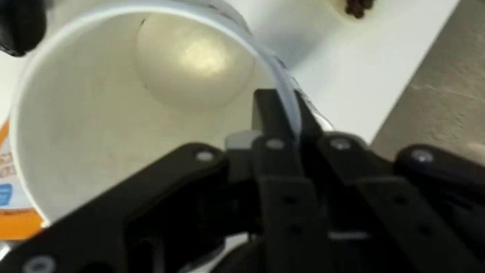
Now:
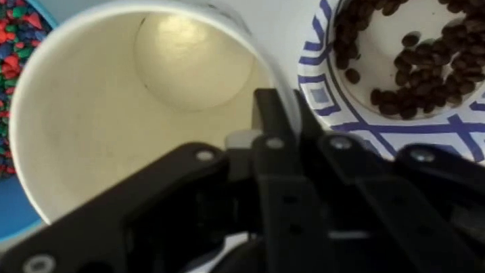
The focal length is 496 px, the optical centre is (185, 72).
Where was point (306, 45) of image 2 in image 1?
out of view
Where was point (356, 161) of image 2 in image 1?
on the gripper
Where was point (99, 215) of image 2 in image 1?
on the gripper
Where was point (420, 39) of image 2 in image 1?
out of view
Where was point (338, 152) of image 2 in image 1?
on the gripper
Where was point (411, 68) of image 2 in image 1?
out of view
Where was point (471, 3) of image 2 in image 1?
out of view
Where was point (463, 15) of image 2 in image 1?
out of view
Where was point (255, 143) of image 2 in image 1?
on the gripper
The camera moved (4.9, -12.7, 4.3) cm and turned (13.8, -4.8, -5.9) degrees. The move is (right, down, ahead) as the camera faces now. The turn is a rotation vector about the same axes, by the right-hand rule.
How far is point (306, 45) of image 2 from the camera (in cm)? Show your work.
In image 1: out of view, so can't triangulate
Depth ≈ 28.3 cm
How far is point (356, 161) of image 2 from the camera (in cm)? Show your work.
In image 1: it moves with the camera, so can't triangulate
Depth ≈ 12.0 cm
